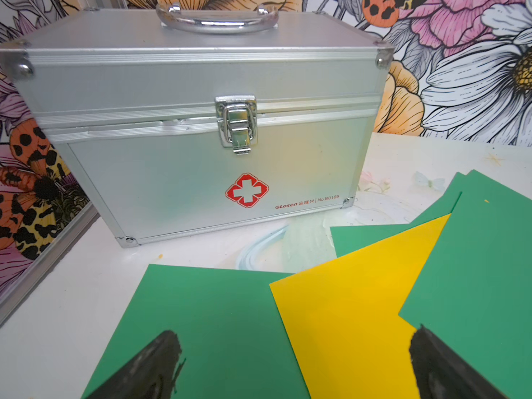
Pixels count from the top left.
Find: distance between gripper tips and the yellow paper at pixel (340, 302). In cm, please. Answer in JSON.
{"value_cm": 12.0}
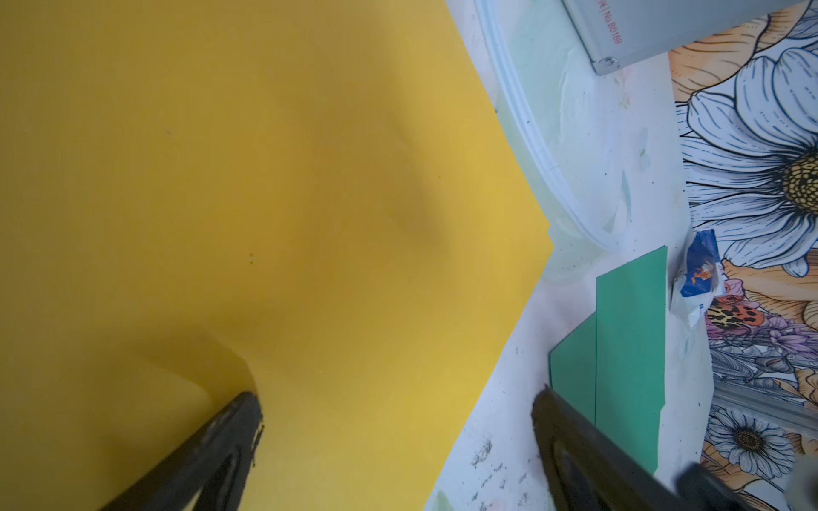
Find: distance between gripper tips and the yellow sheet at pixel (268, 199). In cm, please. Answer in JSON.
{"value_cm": 7.9}
